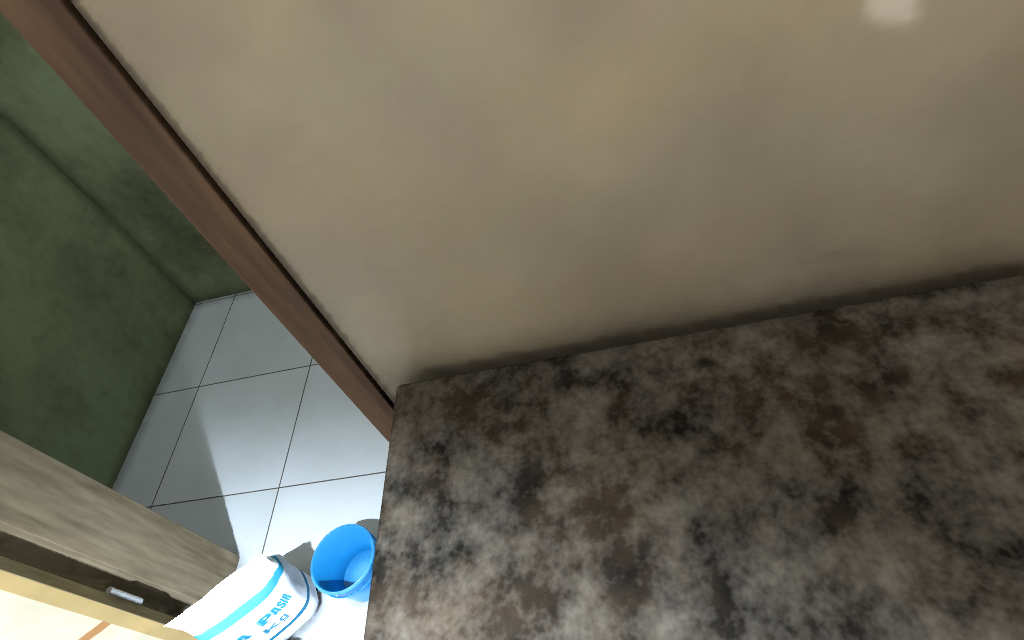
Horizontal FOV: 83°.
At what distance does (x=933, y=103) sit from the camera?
1.364 ft

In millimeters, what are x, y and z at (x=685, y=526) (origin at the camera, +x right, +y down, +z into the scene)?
(140, 166, 466)

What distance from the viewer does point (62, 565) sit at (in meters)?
1.117

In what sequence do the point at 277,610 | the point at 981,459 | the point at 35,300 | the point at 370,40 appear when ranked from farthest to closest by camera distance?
the point at 35,300
the point at 277,610
the point at 981,459
the point at 370,40

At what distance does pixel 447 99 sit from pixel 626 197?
0.538 feet

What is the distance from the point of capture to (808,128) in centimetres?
42.9

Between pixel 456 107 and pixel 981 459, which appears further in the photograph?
pixel 981 459

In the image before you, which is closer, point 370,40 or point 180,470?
point 370,40

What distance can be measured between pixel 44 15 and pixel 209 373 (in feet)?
5.705

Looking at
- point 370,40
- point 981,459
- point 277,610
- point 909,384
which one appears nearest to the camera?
point 370,40

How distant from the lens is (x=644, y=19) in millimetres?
368

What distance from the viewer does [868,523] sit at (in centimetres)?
43.3

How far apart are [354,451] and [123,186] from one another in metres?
1.102

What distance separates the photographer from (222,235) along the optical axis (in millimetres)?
486

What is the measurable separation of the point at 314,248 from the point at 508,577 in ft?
1.069

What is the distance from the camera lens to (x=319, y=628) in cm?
127.0

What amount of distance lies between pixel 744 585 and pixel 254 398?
5.413ft

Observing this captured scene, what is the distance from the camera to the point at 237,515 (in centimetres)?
151.6

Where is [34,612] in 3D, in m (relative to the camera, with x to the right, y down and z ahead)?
(-0.805, 0.493, 0.977)

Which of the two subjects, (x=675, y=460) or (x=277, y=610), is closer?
(x=675, y=460)

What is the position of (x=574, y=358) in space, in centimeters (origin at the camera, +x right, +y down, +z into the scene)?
(6.5, 4.0, 60.0)

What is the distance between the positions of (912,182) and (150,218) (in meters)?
2.052

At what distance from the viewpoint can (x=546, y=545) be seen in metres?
0.487
